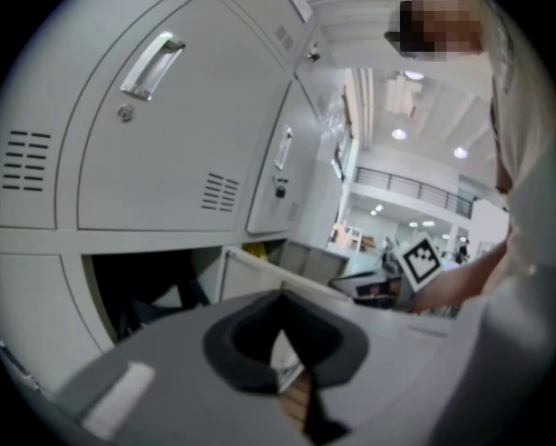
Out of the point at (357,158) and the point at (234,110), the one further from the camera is the point at (357,158).
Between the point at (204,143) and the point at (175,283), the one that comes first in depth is the point at (204,143).
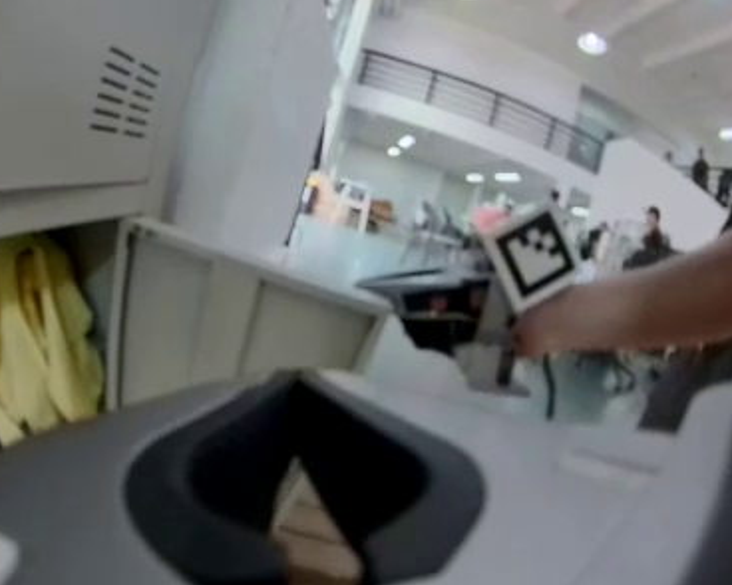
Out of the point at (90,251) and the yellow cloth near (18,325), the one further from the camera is the point at (90,251).
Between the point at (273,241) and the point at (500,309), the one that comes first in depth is the point at (500,309).
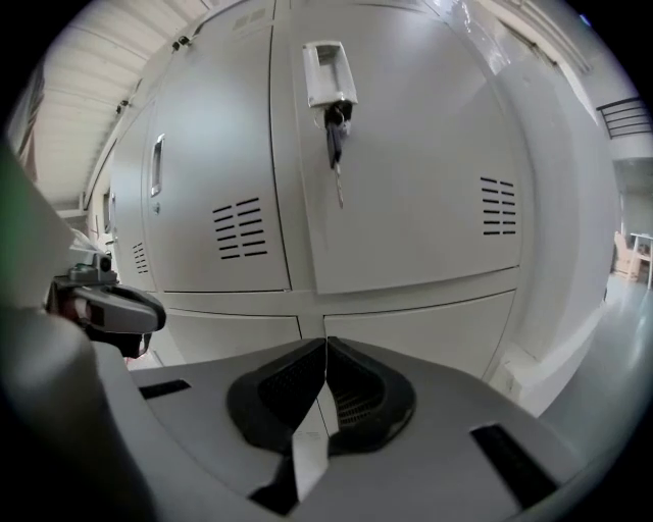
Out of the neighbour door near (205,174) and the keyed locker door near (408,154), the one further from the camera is the neighbour door.
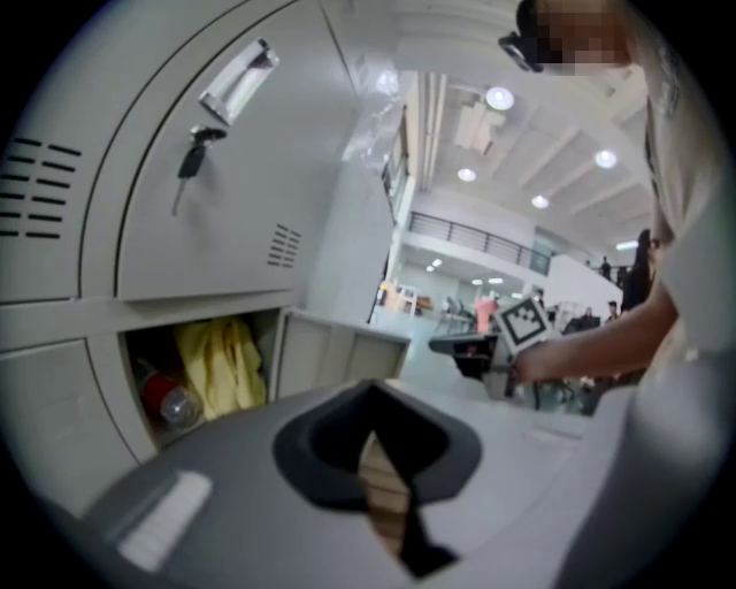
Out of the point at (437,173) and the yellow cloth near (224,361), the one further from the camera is the point at (437,173).
